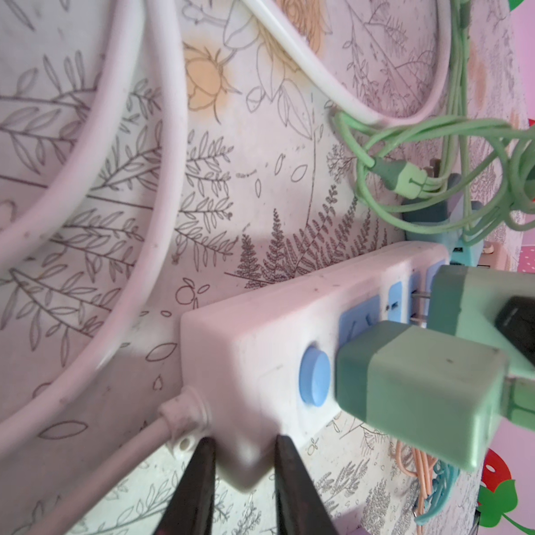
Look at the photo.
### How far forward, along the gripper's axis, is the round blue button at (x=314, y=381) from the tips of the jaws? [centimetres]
approximately 1.0 centimetres

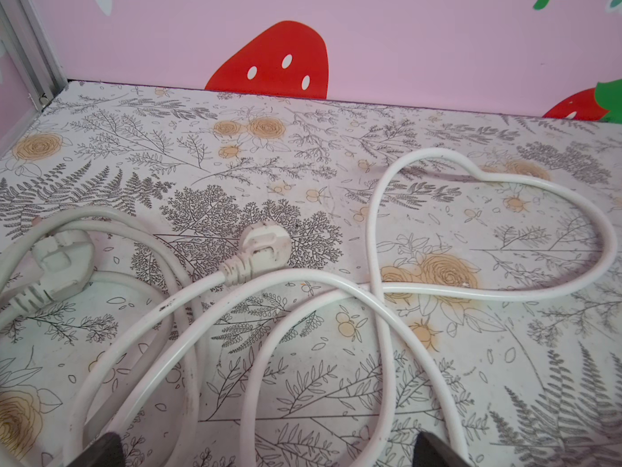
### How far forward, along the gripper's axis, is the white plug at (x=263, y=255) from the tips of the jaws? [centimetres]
approximately 9.6 centimetres

